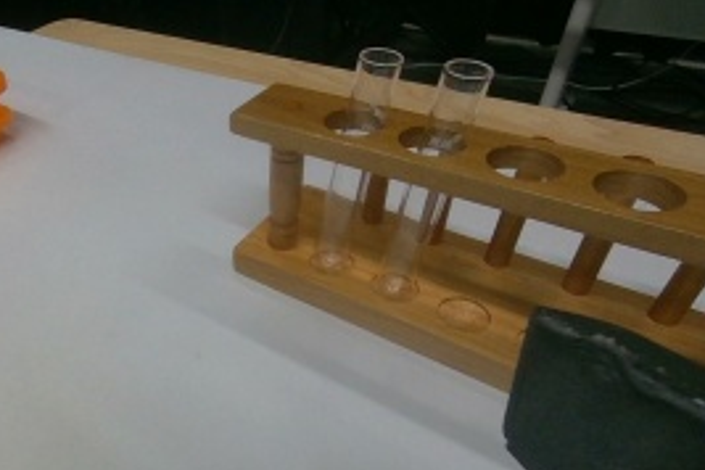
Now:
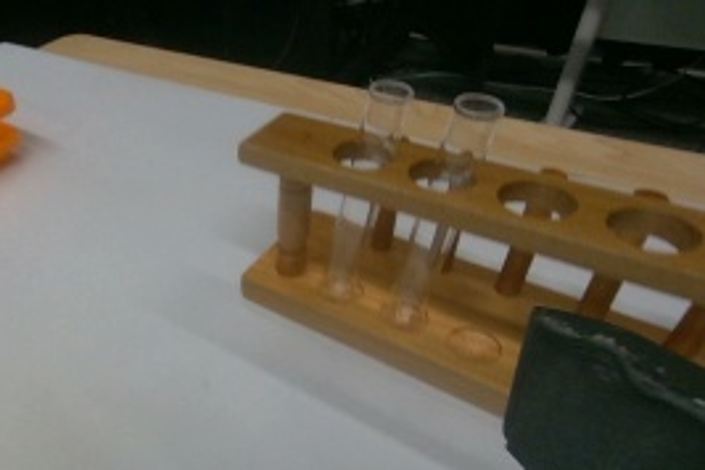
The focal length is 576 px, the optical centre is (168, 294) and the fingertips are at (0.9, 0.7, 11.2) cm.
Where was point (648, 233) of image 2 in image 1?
[636, 197]
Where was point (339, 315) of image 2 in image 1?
[330, 286]
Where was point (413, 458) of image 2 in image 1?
[404, 425]
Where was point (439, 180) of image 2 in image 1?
[429, 147]
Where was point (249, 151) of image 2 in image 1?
[240, 120]
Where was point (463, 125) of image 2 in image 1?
[453, 93]
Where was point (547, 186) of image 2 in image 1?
[536, 150]
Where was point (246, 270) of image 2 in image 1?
[238, 244]
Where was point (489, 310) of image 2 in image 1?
[479, 280]
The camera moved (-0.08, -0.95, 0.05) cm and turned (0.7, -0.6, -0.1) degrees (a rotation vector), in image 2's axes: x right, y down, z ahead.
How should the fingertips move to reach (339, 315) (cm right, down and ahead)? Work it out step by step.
In image 1: (330, 286)
Lens distortion: small
With the camera's turn undone = (330, 286) rotated by (-0.7, 0.6, 0.1) degrees = (337, 293)
Disparity in y = 293 - 315 = -22 px
Pixels from centre = 293 - 294 = -1 px
Depth = (focal length × move down - pixels from centre × move ahead) / disparity = (576 × (-0.95) - (-1) × 0.05) / (-22) = (-547.2 - (-0.05)) / (-22) = -547.15 / (-22) = 24.9 cm
Right of the camera = (x - centre x) × depth / focal length = (339 - 168) × 24.9 / 576 = 7.4 cm
Down from the camera = (y - centre y) × depth / focal length = (315 - 294) × 24.9 / 576 = 0.9 cm
From the fingertips = (right, down, depth) - fingertips = (7.4, 0.9, 24.9) - (0.9, 0.7, 11.2) = (6.5, 0.2, 13.7) cm
Would the fingertips close on that exact spot? no
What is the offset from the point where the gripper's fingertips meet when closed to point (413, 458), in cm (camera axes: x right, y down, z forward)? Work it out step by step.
In image 1: (404, 425)
Lens distortion: small
With the camera's turn undone = (404, 425) rotated by (-0.7, 0.6, 0.1) degrees = (412, 433)
Disparity in y = 433 - 458 = -25 px
Pixels from centre = 433 - 294 = 139 px
Depth = (focal length × move down - pixels from centre × move ahead) / disparity = (576 × (-0.95) - 139 × 0.05) / (-25) = (-547.2 - 6.95) / (-25) = -554.15 / (-25) = 22.2 cm
Right of the camera = (x - centre x) × depth / focal length = (413 - 168) × 22.2 / 576 = 9.4 cm
Down from the camera = (y - centre y) × depth / focal length = (458 - 294) × 22.2 / 576 = 6.3 cm
From the fingertips = (right, down, depth) - fingertips = (9.4, 6.3, 22.2) - (0.9, 0.7, 11.2) = (8.5, 5.6, 11.0) cm
Would the fingertips close on that exact spot? no
